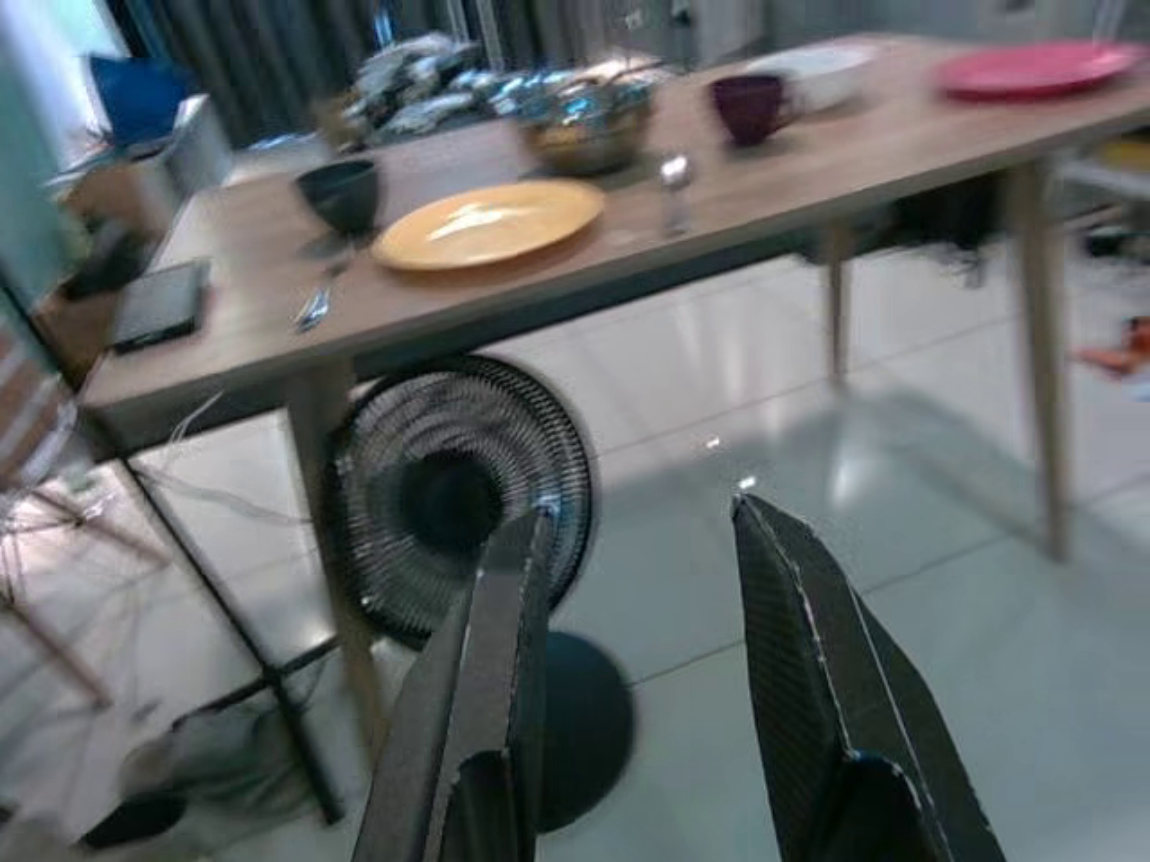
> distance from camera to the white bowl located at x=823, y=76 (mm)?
881 millimeters
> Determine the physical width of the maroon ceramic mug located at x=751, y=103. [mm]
76 millimeters
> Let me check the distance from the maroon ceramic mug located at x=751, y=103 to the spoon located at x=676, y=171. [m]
0.137 meters
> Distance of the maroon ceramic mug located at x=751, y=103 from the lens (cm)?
79.4 centimeters
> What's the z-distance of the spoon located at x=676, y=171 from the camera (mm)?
744 millimeters
